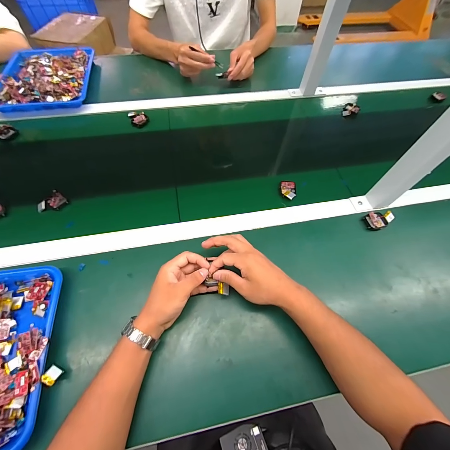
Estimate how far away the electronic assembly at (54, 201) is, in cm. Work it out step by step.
Edge pixels: (39, 213), (61, 193)
Physical span ≈ 6.3 cm
Span in the image = √((61 − 39)² + (213 − 193)²) = 30 px
Focal length ≈ 220 px
Depth = focal length × physical span ÷ span in the image = 220 × 6.3 ÷ 30 = 46.2 cm
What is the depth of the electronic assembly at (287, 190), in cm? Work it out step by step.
Edge pixels: (289, 181), (289, 200)
Physical span ≈ 4.3 cm
Span in the image = 200 − 181 = 19 px
Depth = focal length × physical span ÷ span in the image = 220 × 4.3 ÷ 19 = 49.8 cm
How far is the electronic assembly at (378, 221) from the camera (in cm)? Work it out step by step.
Edge pixels: (365, 226), (392, 213)
Physical span ≈ 6.5 cm
Span in the image = √((392 − 365)² + (226 − 213)²) = 30 px
Depth = focal length × physical span ÷ span in the image = 220 × 6.5 ÷ 30 = 47.7 cm
